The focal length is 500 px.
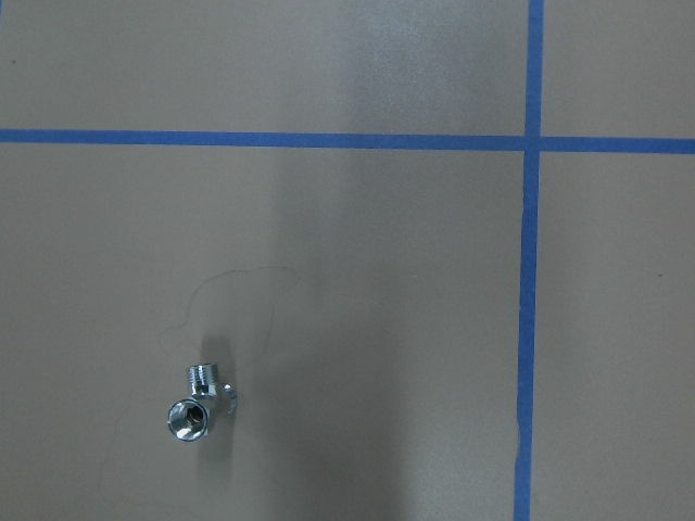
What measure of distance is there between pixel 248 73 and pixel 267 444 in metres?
0.261

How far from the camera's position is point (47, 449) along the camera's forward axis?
0.355 meters

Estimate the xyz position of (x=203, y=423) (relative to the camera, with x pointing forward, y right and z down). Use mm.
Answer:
(294, -85, 97)

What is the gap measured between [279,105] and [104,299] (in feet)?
0.612

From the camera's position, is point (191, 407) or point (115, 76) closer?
point (191, 407)

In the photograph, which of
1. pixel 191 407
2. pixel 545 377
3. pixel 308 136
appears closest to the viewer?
pixel 191 407

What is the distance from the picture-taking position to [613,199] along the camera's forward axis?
0.330 meters

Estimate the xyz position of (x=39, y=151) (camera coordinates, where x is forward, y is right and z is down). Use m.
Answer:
(0.372, -0.229, -0.080)

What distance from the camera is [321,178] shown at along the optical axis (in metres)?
0.350

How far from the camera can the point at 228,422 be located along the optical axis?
34.4 cm

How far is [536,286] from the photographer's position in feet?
1.085

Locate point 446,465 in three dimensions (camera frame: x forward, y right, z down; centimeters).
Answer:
(32.8, 6.5, 13.5)

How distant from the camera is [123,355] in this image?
0.355m

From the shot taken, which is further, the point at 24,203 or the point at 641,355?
the point at 24,203

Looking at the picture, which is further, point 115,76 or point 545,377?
point 115,76

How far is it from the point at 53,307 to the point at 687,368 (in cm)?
43.3

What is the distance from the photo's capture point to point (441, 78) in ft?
1.136

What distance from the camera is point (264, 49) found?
36.0cm

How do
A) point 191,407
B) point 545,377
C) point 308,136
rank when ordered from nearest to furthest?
point 191,407
point 545,377
point 308,136

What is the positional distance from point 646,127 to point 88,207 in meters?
0.391

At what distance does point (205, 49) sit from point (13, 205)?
184 mm

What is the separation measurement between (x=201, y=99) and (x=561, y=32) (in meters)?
0.255

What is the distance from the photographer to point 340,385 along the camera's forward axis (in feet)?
1.110
